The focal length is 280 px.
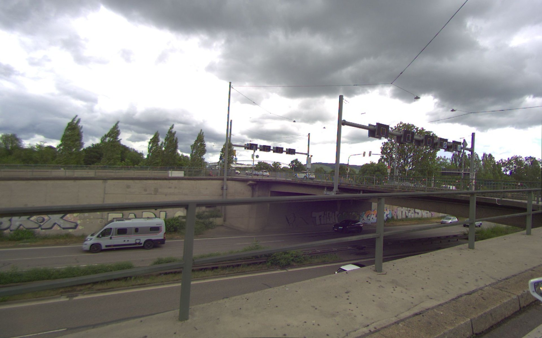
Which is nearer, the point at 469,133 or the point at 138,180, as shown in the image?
the point at 138,180

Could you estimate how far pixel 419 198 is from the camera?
20203 mm

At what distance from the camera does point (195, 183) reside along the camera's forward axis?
1322 inches

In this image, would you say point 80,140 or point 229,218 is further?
point 80,140

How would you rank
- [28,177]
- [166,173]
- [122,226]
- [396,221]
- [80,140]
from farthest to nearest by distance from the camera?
[396,221] → [80,140] → [166,173] → [28,177] → [122,226]

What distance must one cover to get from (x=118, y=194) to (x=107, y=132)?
12.9 metres

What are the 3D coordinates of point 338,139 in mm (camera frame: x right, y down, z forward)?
(5912, -2768, 25060)

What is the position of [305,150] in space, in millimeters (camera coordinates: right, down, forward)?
(7531, -4451, 63777)

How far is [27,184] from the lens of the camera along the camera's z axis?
25.8 metres

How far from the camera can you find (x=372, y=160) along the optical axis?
246 feet

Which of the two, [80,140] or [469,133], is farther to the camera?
[80,140]

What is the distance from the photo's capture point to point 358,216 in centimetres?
4805

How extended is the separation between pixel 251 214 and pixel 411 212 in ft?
125

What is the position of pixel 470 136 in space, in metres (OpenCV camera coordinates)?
(27.06, -4.52, 38.10)

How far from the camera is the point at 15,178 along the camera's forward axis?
2535cm

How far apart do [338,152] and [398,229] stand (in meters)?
24.3

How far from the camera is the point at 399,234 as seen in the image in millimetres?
37554

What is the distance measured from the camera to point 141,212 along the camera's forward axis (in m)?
30.6

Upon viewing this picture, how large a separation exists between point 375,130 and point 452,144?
1281 centimetres

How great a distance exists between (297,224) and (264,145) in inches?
861

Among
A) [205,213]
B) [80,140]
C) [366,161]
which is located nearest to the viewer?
[205,213]

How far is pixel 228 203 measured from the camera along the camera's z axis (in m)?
35.8

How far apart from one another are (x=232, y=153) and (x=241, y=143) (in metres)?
2.84
